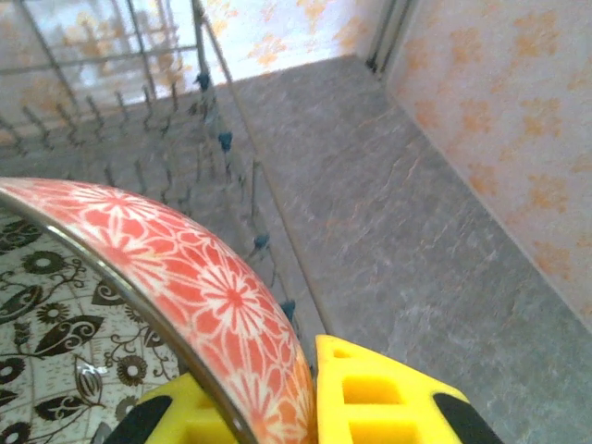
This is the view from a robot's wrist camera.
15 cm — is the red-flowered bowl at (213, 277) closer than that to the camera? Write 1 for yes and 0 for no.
1
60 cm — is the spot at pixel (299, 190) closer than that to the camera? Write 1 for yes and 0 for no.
1
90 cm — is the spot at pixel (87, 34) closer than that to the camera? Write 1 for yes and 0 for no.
1
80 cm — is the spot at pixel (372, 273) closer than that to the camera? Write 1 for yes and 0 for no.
1
